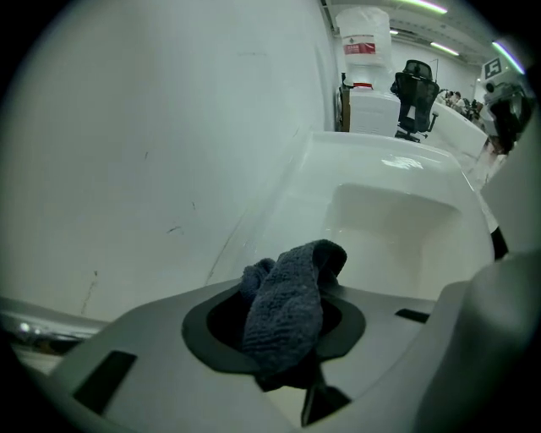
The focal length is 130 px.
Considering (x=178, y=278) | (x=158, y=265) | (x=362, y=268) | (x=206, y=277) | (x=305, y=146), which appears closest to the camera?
(x=158, y=265)

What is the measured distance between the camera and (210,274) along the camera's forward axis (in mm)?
159

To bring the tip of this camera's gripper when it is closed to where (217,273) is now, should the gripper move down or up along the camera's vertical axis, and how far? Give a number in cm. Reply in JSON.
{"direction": "down", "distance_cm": 3.1}

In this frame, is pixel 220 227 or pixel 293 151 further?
pixel 293 151

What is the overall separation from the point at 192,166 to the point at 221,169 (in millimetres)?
37

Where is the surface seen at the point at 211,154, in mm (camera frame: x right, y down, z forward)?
(-65, -68, 126)

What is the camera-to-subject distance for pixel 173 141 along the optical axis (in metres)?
0.088

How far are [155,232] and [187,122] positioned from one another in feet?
0.351

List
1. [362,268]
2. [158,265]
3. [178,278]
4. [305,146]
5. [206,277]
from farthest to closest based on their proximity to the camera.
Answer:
1. [305,146]
2. [362,268]
3. [206,277]
4. [178,278]
5. [158,265]

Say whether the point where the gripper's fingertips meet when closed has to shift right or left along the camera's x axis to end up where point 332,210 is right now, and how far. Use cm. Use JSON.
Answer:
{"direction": "right", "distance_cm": 12.3}

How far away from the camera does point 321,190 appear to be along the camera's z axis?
0.857 ft

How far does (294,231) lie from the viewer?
224 millimetres

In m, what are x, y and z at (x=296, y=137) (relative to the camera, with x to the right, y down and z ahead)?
(0.071, -0.213, 0.312)

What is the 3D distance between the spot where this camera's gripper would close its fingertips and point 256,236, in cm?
11.0

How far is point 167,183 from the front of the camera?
3.70 inches

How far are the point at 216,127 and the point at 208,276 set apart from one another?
0.622 ft

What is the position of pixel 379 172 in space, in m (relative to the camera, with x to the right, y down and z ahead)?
(0.256, -0.101, 0.238)

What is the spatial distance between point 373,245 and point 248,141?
357mm

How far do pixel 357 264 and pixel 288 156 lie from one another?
12.02 inches

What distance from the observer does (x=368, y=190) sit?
0.237 m

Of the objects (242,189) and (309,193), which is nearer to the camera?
(242,189)

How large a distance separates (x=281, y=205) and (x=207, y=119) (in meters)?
0.186

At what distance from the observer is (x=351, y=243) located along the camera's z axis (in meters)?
0.284

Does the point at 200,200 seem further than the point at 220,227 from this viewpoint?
No

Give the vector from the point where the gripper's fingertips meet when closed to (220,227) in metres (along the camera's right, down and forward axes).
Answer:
(-0.074, -0.037, 0.051)

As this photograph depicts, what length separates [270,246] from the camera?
0.700ft

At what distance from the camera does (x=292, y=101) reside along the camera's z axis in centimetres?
25.9
